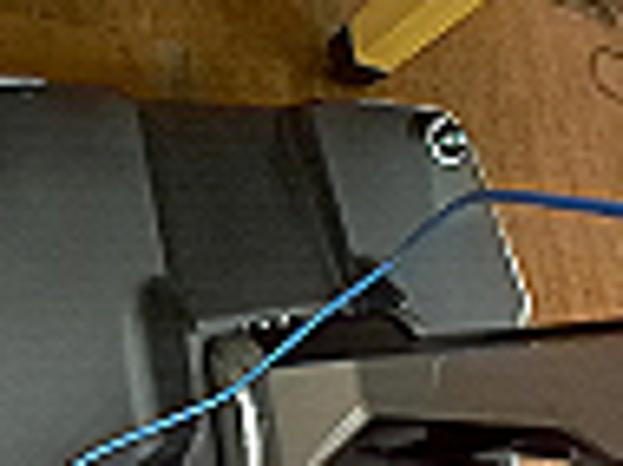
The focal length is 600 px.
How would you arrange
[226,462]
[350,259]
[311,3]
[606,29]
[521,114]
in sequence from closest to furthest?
[226,462]
[350,259]
[311,3]
[521,114]
[606,29]

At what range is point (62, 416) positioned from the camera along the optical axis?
420 mm

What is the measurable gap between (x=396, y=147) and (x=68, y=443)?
1.479ft

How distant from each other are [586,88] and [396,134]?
999 millimetres

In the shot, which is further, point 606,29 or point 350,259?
point 606,29

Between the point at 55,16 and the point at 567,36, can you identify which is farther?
the point at 567,36

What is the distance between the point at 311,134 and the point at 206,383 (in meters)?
0.308

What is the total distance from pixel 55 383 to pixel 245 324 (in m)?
0.164

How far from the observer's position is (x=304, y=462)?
0.365 metres

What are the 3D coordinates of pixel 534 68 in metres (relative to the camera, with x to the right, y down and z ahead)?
(0.512, -0.379, 1.376)

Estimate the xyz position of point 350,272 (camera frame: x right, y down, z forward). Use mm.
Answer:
(39, 39, 597)

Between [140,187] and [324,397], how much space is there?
25.0 cm

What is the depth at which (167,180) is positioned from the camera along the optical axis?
0.552m

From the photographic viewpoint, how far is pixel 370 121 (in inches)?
26.67

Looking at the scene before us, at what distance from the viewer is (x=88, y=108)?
50.2 cm

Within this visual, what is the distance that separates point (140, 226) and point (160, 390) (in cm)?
13.2

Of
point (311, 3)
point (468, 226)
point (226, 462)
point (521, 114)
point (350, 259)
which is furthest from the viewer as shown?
point (521, 114)

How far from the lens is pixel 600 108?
4.859 feet

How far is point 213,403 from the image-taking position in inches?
15.48

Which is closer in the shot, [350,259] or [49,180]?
[49,180]

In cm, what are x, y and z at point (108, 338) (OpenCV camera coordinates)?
(-15.4, 7.9, 44.7)

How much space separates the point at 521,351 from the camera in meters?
0.235

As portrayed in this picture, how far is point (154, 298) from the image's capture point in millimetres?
470
